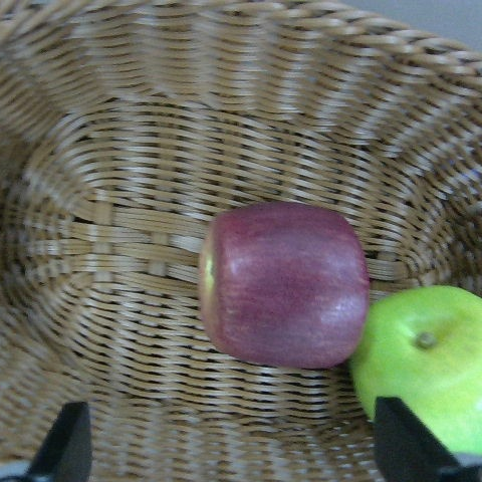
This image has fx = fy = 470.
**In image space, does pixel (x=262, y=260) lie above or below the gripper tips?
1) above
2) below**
1

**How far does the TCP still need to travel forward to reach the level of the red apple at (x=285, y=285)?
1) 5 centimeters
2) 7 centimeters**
1

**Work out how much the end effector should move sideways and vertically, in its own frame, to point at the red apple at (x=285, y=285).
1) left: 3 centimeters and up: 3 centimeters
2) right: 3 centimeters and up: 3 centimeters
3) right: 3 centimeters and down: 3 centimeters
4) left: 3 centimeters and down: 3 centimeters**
2

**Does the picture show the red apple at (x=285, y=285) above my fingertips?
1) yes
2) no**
1

